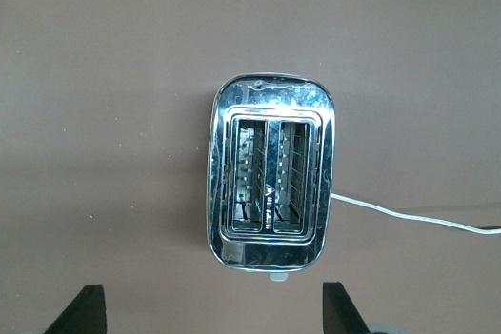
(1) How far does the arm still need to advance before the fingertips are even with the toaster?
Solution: roughly 301 millimeters
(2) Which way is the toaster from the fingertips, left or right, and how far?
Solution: right: 58 millimeters
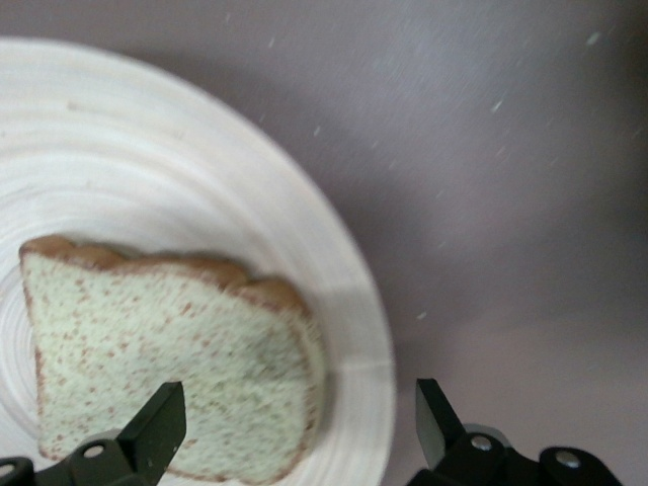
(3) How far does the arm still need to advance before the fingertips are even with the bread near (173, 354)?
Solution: roughly 10 millimeters
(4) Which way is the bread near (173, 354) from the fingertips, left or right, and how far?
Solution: left: 56 millimeters
